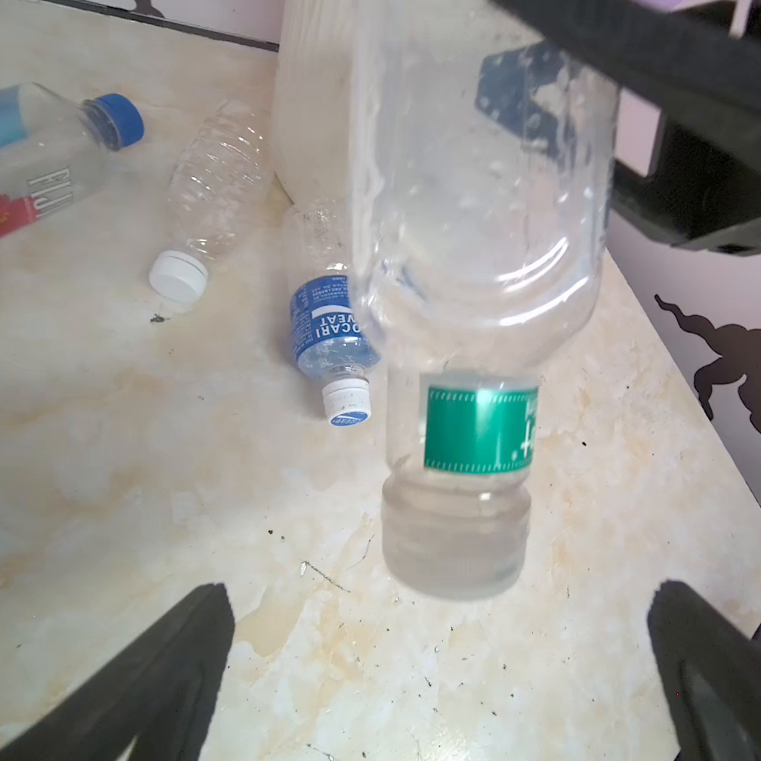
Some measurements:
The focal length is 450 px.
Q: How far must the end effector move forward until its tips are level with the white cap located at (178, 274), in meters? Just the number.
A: 0.220
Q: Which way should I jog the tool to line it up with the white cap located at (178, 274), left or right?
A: left
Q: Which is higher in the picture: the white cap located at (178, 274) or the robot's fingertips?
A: the white cap located at (178, 274)
